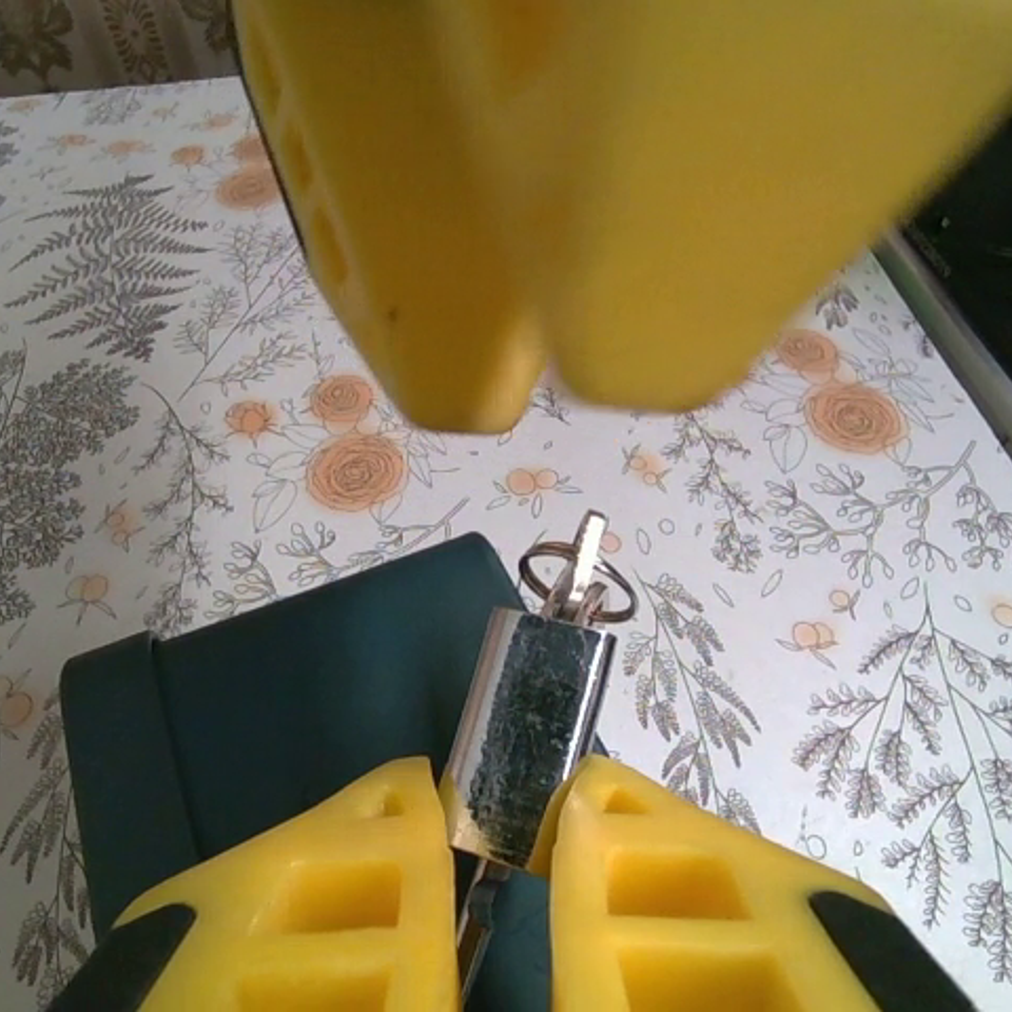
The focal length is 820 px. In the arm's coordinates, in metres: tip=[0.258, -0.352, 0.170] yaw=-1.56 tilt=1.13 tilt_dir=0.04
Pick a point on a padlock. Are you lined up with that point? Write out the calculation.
Padlock: pixel (532, 707)
Going straight down, the gripper lands at: (501, 807)
Gap right in the picture ≈ 0.004 m
Gap up in the picture ≈ 0.009 m
Picture right, in the arm's axes = (cos(yaw), sin(yaw)) = (cos(-1.56), sin(-1.56)) = (0.011, -1.000)
Picture up, in the arm's axes = (-sin(yaw), cos(yaw)) = (1.000, 0.011)
Move = gap right × picture right + gap up × picture up = 0.004 × (0.011, -1.000) + 0.009 × (1.000, 0.011) = (0.009, -0.004) m
Target = tip + move = (0.258, -0.352) + (0.009, -0.004) = (0.267, -0.356) m
Length of the move = √(0.009² + (-0.004)²) = 0.010 m
Lined up (within 0.02 m)? 0.010 < 0.02, so yes
